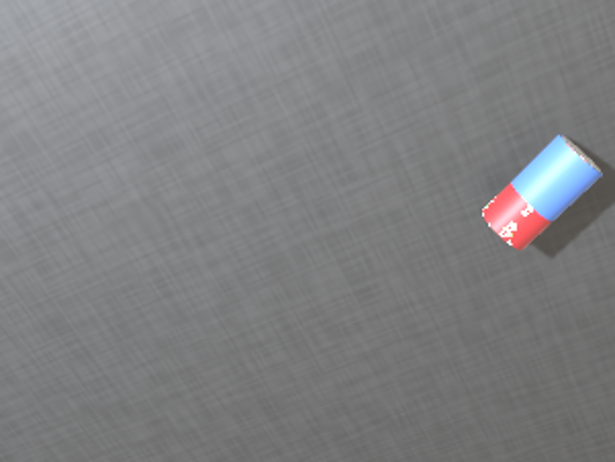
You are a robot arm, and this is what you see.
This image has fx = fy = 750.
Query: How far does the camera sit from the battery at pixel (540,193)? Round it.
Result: 0.33 m
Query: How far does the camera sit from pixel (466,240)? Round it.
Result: 0.37 m
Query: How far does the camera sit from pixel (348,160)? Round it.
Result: 0.35 m
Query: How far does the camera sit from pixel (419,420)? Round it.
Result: 0.42 m
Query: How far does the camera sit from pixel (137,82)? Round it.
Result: 0.34 m
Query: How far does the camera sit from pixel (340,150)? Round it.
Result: 0.35 m
